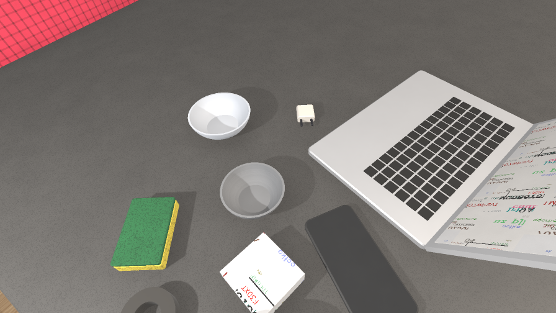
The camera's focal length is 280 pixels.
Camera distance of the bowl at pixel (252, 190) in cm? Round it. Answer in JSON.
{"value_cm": 44}
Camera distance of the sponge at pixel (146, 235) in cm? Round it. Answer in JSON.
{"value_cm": 38}
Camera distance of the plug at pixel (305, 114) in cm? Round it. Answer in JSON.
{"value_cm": 52}
